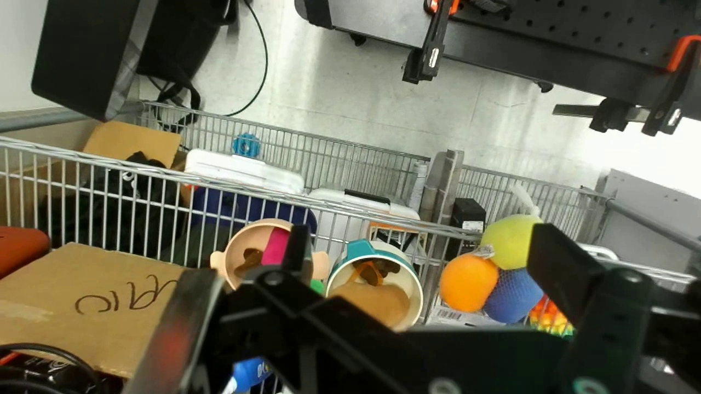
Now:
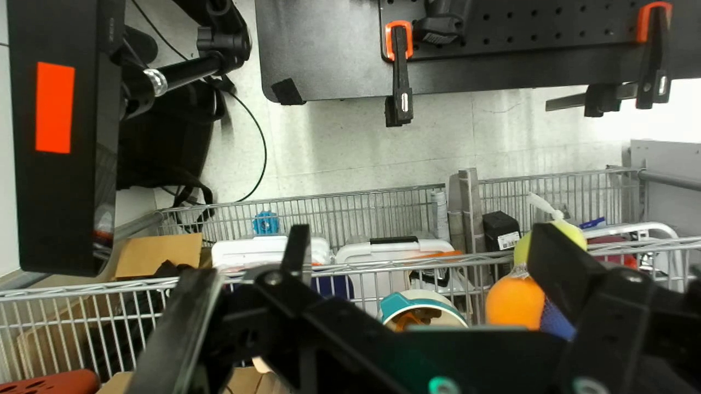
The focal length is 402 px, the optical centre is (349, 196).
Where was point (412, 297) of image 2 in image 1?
[377, 248]
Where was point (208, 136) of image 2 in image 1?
[211, 39]
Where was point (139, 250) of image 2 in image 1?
[113, 134]
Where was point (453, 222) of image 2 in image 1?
[426, 197]
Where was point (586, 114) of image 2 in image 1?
[591, 125]
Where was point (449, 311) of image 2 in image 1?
[408, 268]
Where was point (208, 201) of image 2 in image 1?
[194, 106]
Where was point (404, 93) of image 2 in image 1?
[436, 48]
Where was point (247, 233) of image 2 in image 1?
[225, 150]
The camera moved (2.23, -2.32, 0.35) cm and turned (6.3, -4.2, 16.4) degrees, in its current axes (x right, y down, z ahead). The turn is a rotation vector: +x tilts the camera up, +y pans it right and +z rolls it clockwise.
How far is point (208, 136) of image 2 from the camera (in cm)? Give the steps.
Same point in image 1: (211, 39)
Lens distortion: small
With the camera's turn undone = (211, 39) rotated by (-6.3, 4.2, -16.4) degrees = (216, 129)
Parallax in x = 216 - 208 = 8 px, too small to triangulate
Depth by eye ≈ 125.0 cm
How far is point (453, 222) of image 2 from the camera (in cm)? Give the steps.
Same point in image 1: (426, 197)
Lens distortion: small
With the camera's turn undone = (426, 197) rotated by (-6.3, 4.2, -16.4) degrees = (460, 215)
Parallax in x = 460 - 453 = 7 px, too small to triangulate
Depth by eye ≈ 113.5 cm
